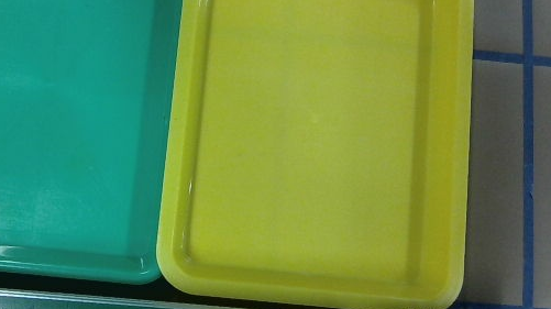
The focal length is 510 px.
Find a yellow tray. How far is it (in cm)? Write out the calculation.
Pixel: (318, 153)
Opposite edges: (173, 105), (467, 132)
Size in the image = sqrt((467 - 173)**2 + (132 - 105)**2) = 295 px
True size ~ 25.8 cm
Depth = focal length * true size / size in the image = 510 * 25.8 / 295 = 44.6 cm
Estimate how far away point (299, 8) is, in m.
0.484
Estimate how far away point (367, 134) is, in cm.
47.2
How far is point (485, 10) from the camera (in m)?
0.493
